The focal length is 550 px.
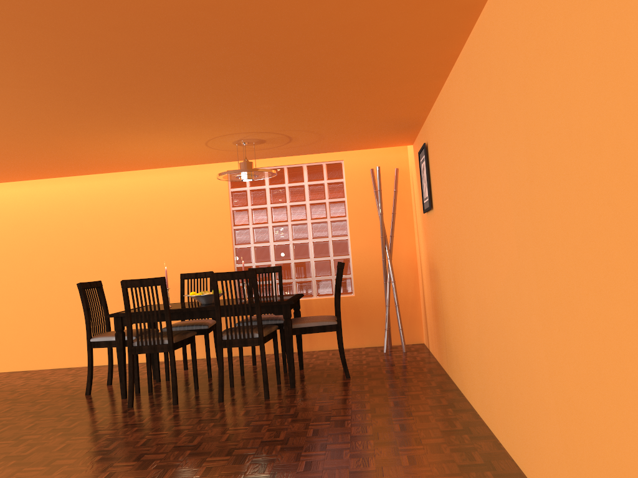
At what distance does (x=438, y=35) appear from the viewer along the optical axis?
227 centimetres

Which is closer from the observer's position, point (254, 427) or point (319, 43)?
point (319, 43)

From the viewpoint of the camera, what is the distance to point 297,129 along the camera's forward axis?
3.71m

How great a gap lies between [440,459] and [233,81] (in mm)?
1912

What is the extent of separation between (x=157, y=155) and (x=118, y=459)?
2384 millimetres

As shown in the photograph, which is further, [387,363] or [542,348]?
[387,363]

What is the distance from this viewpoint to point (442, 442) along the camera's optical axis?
2.39 m

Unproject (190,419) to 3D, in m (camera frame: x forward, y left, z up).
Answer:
(3.07, 0.72, -1.01)

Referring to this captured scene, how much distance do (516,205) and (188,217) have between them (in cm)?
379

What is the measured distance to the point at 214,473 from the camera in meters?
2.25

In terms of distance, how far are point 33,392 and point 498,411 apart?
3.46 m

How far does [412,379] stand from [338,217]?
1872mm

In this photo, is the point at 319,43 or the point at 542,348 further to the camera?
the point at 319,43

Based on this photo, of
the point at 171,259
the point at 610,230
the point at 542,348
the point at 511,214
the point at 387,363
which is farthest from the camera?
the point at 171,259

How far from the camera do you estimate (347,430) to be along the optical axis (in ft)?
8.75

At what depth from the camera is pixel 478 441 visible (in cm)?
237

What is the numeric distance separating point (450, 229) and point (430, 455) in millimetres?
1325

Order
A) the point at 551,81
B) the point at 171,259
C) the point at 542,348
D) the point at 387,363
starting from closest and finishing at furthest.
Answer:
1. the point at 551,81
2. the point at 542,348
3. the point at 387,363
4. the point at 171,259

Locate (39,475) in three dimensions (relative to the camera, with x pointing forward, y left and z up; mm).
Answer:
(2390, 1209, -1023)

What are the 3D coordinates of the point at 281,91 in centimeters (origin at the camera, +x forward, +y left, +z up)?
(286, 19, 76)

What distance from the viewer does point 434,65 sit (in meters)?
2.63

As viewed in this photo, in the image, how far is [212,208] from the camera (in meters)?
5.12

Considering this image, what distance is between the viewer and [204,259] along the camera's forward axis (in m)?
5.12
